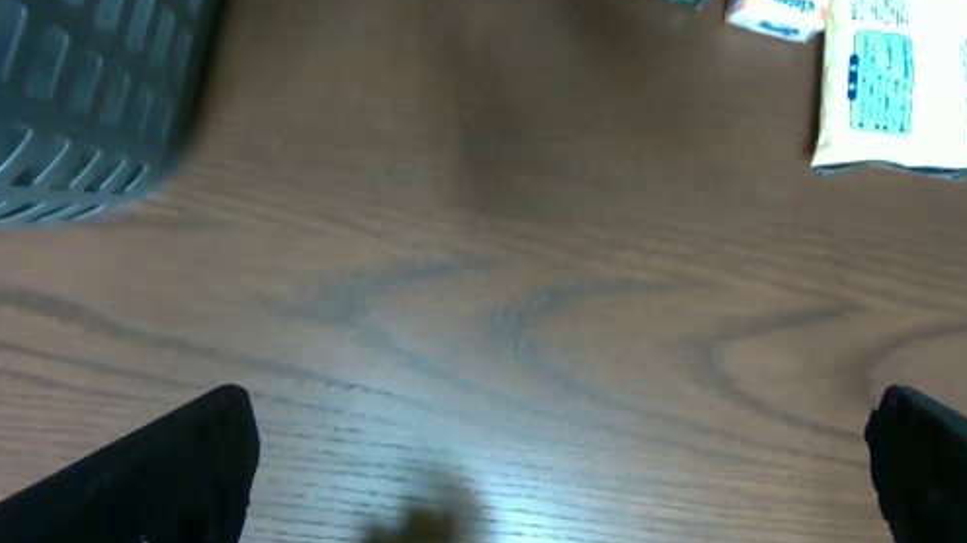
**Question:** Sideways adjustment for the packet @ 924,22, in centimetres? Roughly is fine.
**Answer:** 21 centimetres to the right

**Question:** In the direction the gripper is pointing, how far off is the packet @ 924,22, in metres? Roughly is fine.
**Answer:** 0.30 metres

